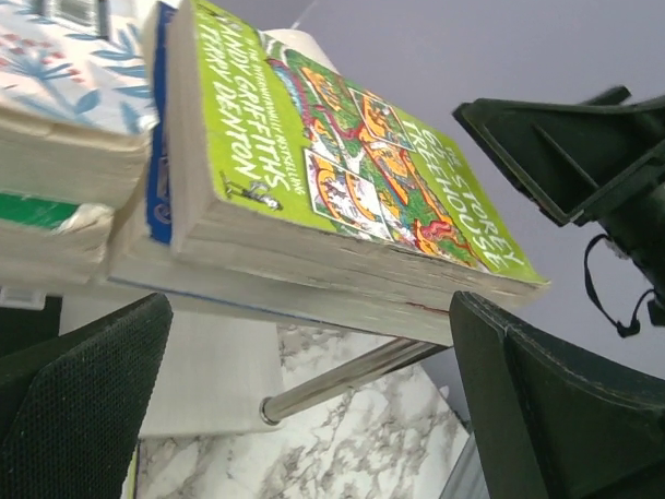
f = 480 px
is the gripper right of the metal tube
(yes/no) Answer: no
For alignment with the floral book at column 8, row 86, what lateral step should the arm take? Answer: left: 3.0 inches
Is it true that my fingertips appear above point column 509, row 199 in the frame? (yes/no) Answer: no
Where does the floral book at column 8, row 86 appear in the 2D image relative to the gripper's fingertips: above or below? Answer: above
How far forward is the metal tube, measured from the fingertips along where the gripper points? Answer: 3.8 inches
